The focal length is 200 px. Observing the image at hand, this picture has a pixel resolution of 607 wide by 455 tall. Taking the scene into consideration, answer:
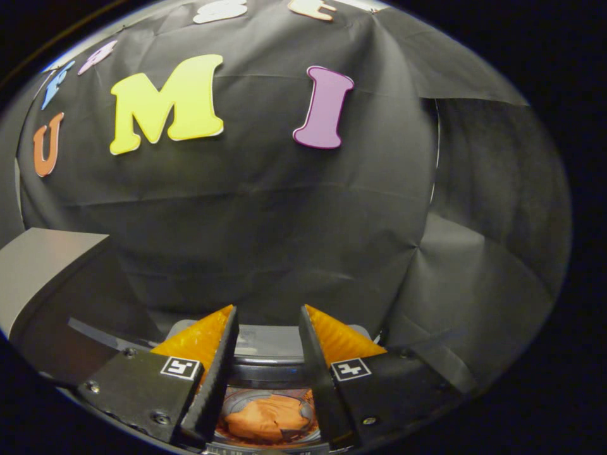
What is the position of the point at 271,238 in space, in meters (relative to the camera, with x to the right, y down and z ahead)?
(-0.075, 0.030, 0.478)

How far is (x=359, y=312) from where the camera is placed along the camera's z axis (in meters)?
0.535

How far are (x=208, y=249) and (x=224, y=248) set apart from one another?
0.134 ft

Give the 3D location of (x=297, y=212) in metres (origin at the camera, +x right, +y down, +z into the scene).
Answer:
(-0.013, -0.040, 0.464)

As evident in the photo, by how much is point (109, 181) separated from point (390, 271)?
80.2cm

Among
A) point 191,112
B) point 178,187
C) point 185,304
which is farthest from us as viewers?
point 185,304

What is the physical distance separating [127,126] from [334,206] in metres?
0.553

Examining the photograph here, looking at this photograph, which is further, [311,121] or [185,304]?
[185,304]

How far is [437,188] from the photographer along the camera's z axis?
1.361ft

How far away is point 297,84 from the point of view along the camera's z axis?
32.5 cm

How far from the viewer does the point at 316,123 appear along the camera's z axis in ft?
1.211

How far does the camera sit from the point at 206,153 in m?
0.367

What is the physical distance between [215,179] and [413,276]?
0.578 meters

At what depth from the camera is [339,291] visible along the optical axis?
53.0 centimetres

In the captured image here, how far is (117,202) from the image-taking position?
35.7cm

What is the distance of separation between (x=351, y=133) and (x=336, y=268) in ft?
1.244

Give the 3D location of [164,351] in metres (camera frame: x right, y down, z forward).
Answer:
(-0.065, 0.071, 0.063)

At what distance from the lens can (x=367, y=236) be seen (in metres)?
0.484

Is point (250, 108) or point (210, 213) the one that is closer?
point (250, 108)

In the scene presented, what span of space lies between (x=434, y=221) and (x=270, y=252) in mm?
429

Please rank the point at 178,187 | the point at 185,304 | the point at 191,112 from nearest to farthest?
1. the point at 191,112
2. the point at 178,187
3. the point at 185,304

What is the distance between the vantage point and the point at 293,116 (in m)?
0.363

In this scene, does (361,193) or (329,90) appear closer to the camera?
(329,90)
